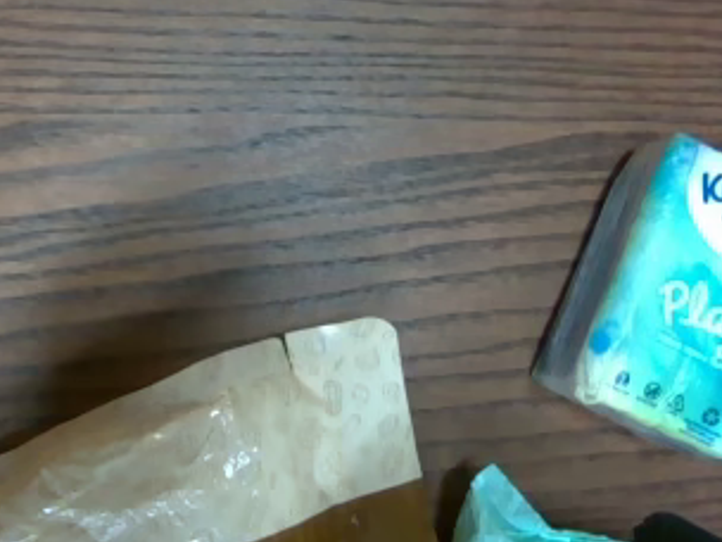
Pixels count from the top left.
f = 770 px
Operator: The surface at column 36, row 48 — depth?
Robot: About 20.2 centimeters
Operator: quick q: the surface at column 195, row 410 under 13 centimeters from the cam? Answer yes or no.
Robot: No
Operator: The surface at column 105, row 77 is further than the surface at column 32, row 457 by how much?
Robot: About 3.5 centimeters
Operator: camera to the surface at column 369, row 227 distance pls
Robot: About 22.0 centimeters
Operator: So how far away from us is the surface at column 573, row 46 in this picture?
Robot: About 23.3 centimeters
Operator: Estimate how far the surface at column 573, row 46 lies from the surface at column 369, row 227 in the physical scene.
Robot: About 8.0 centimeters
